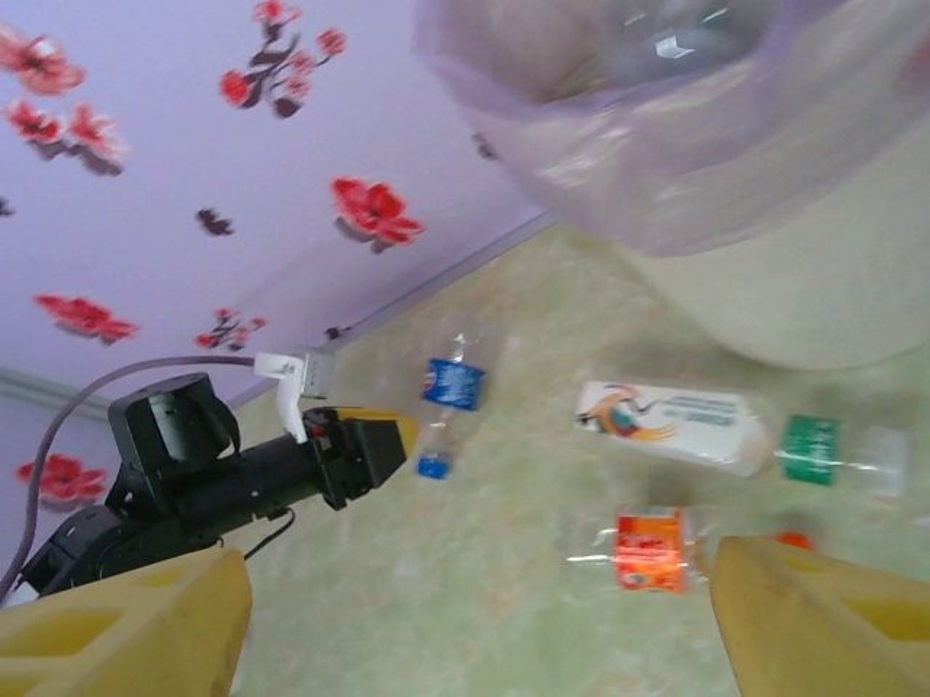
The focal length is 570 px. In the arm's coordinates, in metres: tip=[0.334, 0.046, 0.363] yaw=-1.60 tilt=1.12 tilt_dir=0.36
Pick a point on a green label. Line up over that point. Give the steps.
Green label: at (808, 453)
Going straight down, the gripper lands at: (845, 652)
Offset right in the picture ~ 0.020 m (as if seen from straight overhead; perspective puts the point's pixel left of the landing spot)
Offset up in the picture ~ 0.102 m
Picture right, in the arm's axes = (cos(yaw), sin(yaw)) = (cos(-1.60), sin(-1.60)) = (-0.029, -1.000)
Picture up, in the arm's axes = (-sin(yaw), cos(yaw)) = (1.000, -0.029)
Move = offset right * picture right + offset up * picture up = 0.020 * (-0.029, -1.000) + 0.102 * (1.000, -0.029) = (0.101, -0.023) m
Goal = tip + move = (0.334, 0.046) + (0.101, -0.023) = (0.435, 0.023) m
Distance to move = sqrt(0.101**2 + (-0.023)**2) = 0.104 m
Already lined up (within 0.02 m)? 0.104 >= 0.02, so no
